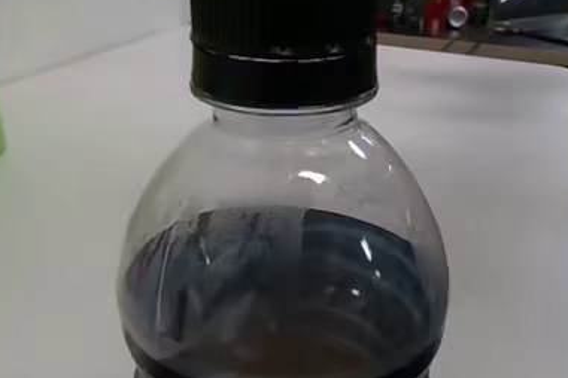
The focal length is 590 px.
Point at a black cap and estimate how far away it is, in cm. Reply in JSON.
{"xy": [254, 23], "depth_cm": 8.5}
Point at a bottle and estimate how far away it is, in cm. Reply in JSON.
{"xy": [284, 304], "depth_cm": 9.9}
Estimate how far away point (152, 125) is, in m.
0.55
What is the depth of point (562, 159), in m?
0.52
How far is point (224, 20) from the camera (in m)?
0.09
